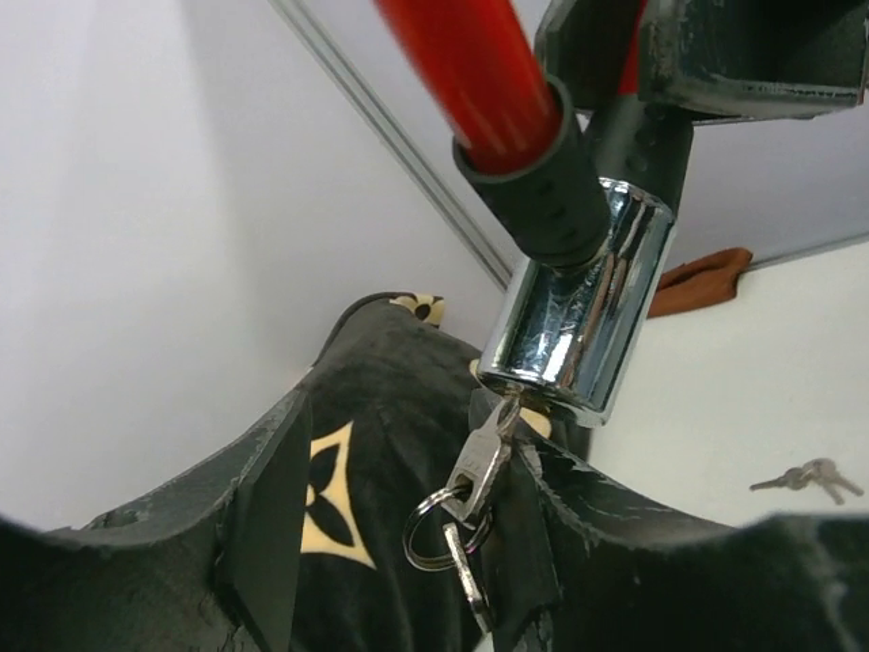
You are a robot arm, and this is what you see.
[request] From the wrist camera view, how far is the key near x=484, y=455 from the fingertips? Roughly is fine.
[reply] 0.04 m, roughly.
